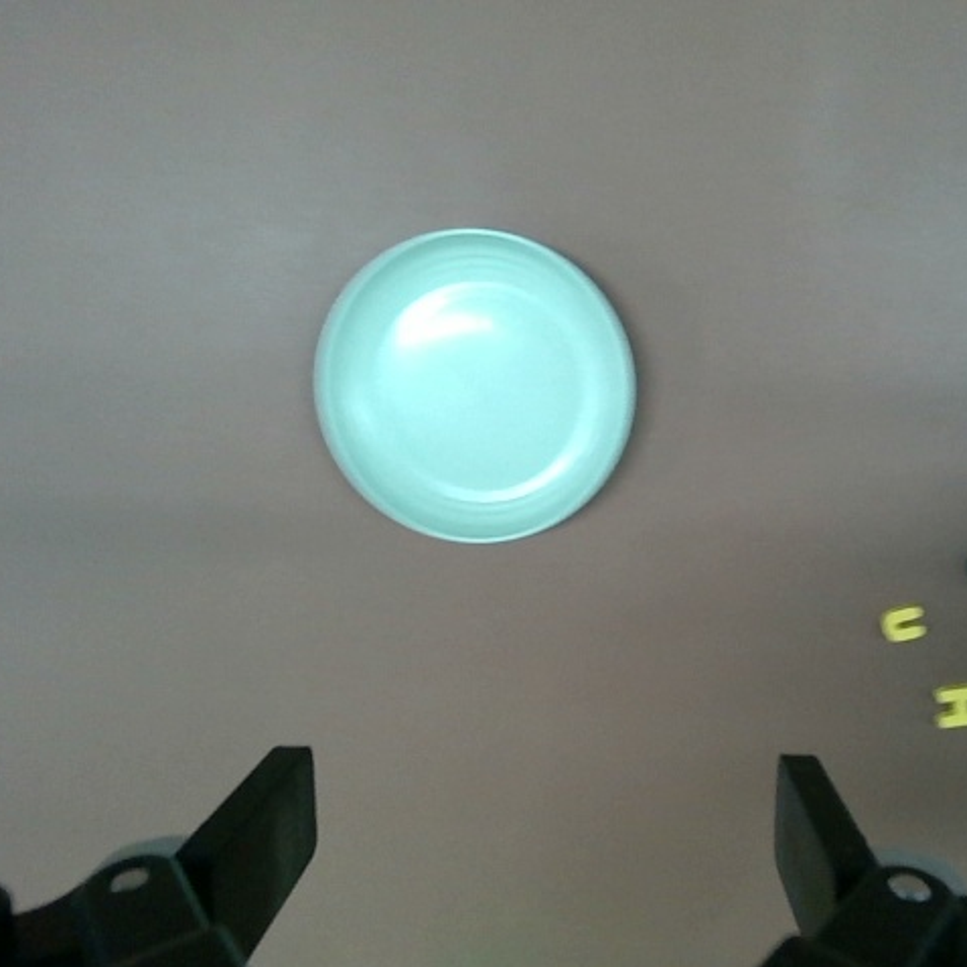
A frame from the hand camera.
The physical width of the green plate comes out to 0.202 m.
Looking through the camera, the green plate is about 0.519 m away.
